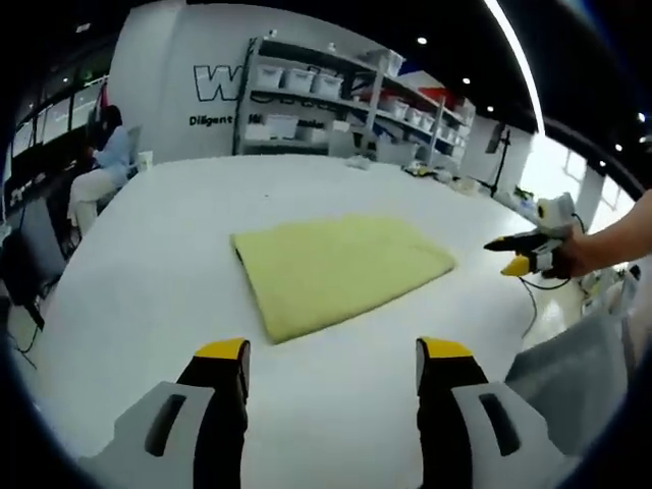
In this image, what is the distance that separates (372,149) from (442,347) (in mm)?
3038

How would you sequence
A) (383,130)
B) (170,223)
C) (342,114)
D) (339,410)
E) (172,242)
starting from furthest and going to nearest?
(383,130)
(342,114)
(170,223)
(172,242)
(339,410)

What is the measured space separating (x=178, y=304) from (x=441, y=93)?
5454 millimetres

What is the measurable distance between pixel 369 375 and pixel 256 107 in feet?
9.210

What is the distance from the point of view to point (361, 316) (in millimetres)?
253

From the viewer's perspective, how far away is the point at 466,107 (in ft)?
11.833

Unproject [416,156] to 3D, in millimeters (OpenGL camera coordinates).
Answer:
(1551, 1577, -3465)

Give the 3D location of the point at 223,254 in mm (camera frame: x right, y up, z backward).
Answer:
(-163, -16, -303)

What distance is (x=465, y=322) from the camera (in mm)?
260

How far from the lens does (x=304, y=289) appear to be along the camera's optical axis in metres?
0.272

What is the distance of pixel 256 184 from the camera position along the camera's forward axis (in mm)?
590

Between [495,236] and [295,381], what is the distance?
0.793m

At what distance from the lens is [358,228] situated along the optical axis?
1.466 feet

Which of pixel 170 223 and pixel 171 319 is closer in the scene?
pixel 171 319

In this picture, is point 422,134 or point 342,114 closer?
point 342,114

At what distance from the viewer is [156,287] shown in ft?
0.700

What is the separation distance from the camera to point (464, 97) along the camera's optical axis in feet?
11.949

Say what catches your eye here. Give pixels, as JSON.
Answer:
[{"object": "seated person", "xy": [102, 168]}, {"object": "bright ceiling light strip", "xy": [522, 60]}]
